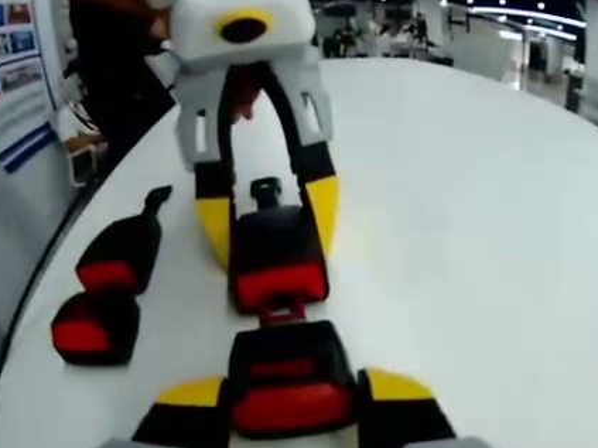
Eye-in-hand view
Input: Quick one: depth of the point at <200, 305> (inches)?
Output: 6.6 in
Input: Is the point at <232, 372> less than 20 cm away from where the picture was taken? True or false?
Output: true
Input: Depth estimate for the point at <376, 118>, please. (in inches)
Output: 16.8 in
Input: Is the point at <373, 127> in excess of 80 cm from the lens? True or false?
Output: false
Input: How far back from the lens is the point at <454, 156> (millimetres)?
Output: 310 mm
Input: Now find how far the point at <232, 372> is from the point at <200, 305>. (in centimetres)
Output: 7.2 cm
